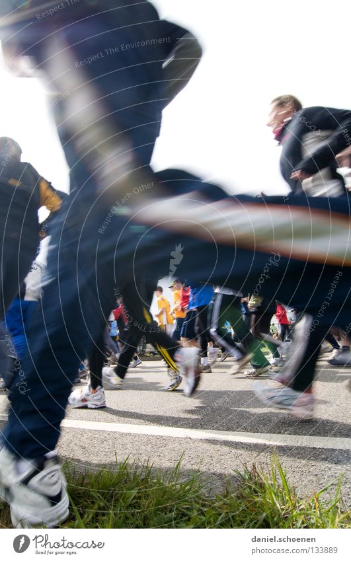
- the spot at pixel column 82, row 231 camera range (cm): 223
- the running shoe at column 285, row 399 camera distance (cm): 237
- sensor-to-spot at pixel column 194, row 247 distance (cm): 221
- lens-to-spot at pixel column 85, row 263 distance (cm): 225
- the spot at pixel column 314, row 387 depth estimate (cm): 238
